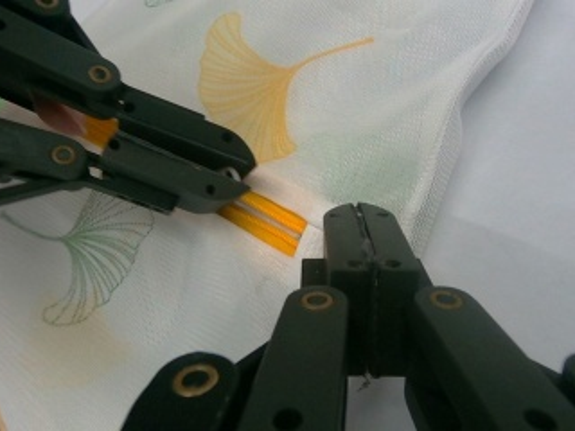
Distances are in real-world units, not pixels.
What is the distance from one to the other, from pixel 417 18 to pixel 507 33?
2.9 cm

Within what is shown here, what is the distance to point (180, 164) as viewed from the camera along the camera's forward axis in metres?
0.110

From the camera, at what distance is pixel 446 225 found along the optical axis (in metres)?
0.101

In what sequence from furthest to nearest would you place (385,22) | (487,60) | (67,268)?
(67,268) → (385,22) → (487,60)

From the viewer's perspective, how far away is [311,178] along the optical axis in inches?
4.79

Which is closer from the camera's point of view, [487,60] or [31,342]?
[487,60]

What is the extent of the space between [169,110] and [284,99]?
43mm

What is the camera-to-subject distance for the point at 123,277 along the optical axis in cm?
14.1

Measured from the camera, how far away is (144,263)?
0.139 metres

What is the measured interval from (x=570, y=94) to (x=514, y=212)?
3.7cm

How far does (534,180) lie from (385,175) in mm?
39

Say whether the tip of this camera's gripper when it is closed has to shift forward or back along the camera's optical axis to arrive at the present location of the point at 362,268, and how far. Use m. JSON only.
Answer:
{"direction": "back", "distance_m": 0.041}

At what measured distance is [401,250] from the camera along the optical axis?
73mm

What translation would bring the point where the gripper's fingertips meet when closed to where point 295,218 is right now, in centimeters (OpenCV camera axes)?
(-1.6, -0.6, 0.8)

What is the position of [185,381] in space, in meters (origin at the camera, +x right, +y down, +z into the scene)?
(-0.014, 0.023, 0.054)

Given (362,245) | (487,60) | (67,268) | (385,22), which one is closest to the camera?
(362,245)

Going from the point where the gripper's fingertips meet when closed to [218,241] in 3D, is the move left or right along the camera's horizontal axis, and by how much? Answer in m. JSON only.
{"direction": "left", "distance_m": 0.041}

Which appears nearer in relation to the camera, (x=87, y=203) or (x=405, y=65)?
(x=405, y=65)

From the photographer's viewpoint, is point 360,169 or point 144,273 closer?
point 360,169

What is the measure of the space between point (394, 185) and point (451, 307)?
0.176 ft

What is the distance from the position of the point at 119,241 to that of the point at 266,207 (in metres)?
0.060

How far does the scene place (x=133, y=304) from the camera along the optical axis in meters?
0.135

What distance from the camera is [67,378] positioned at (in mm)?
137

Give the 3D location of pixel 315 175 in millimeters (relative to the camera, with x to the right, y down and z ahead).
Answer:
(9, -13, 122)

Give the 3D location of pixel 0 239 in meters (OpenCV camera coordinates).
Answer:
(-0.122, 0.010, 0.178)

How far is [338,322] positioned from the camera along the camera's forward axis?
0.060 meters

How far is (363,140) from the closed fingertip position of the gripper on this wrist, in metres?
0.031
